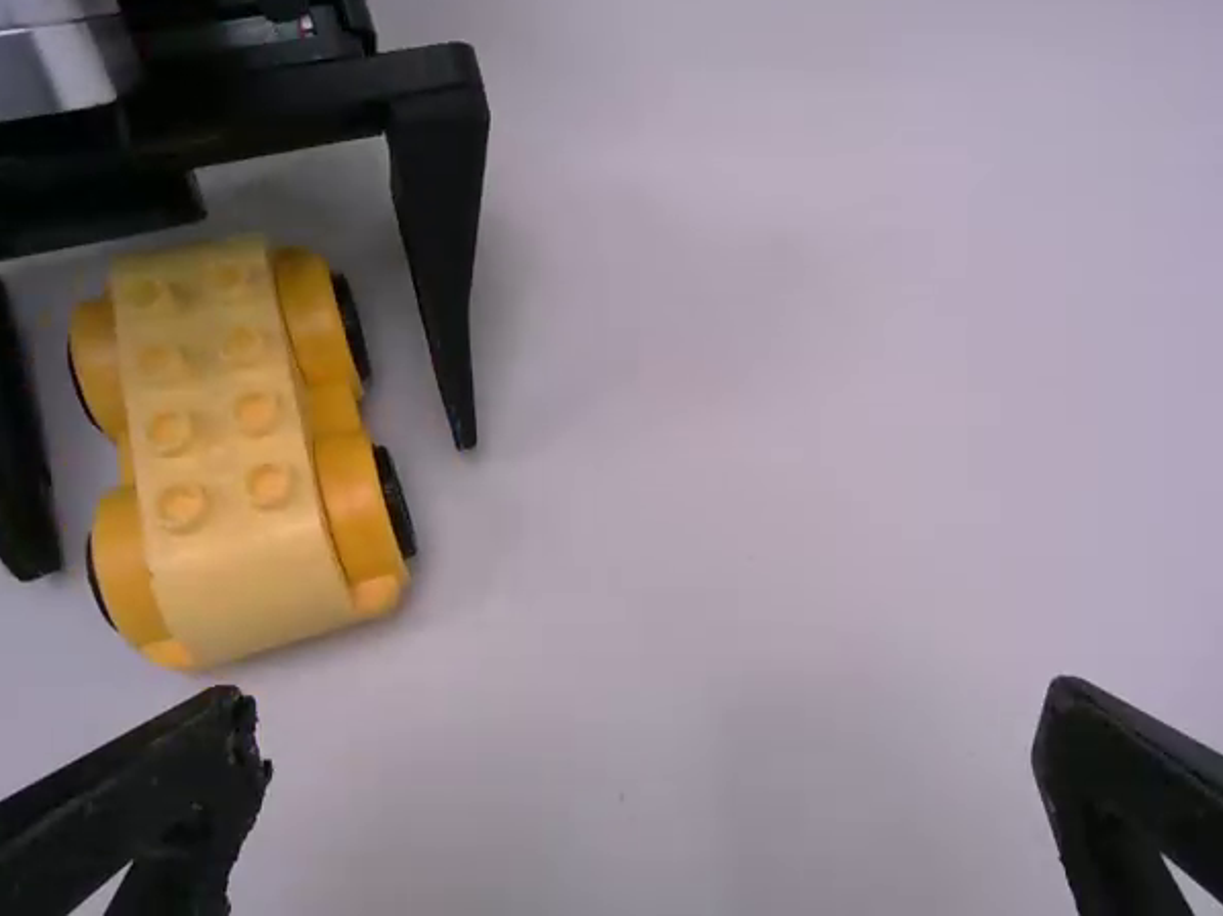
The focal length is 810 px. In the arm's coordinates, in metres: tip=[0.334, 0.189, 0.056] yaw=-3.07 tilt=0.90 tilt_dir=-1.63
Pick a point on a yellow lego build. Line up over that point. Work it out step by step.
Yellow lego build: at (252, 532)
Spot straight below the gripper: (586, 767)
Error right in the picture ≈ -0.067 m
Error up in the picture ≈ 0.039 m
Picture right, in the arm's axes = (cos(yaw), sin(yaw)) = (cos(-3.07), sin(-3.07)) = (-0.997, -0.072)
Picture up, in the arm's axes = (-sin(yaw), cos(yaw)) = (0.072, -0.997)
Move = error right × picture right + error up × picture up = -0.067 × (-0.997, -0.072) + 0.039 × (0.072, -0.997) = (0.070, -0.034) m
Goal = tip + move = (0.334, 0.189) + (0.070, -0.034) = (0.404, 0.155) m
Length of the move = √(0.070² + (-0.034)²) = 0.078 m
Lined up before the move (within 0.02 m)? 0.078 ≥ 0.02, so no
